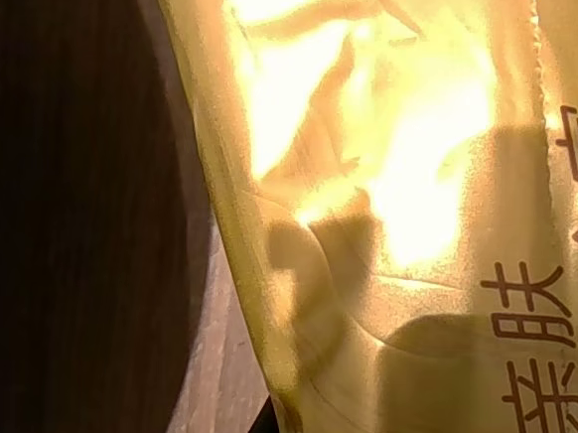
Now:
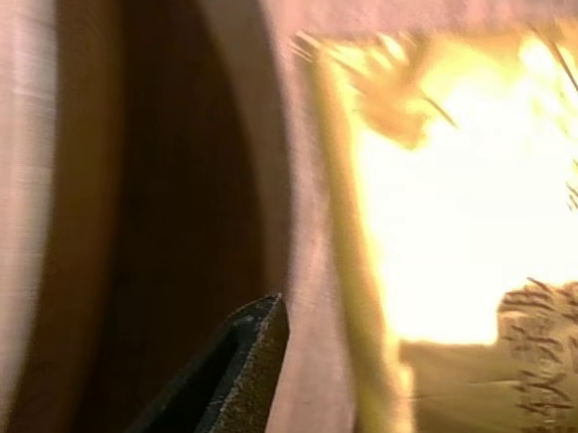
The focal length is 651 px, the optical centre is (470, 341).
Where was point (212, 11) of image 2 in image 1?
out of view
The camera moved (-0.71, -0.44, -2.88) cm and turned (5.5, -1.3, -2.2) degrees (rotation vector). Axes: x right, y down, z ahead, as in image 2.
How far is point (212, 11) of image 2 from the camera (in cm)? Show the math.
In image 1: out of view, so can't triangulate
Depth by eye ≈ 18.5 cm
